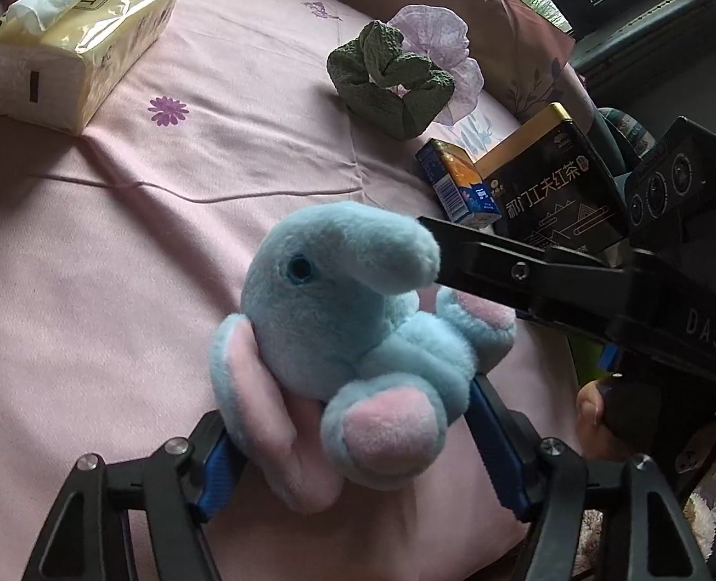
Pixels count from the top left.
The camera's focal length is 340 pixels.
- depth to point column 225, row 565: 3.3 in
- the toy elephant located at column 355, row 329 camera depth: 3.5 in
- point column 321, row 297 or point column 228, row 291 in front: Point column 321, row 297
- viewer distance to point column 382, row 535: 4.8 in
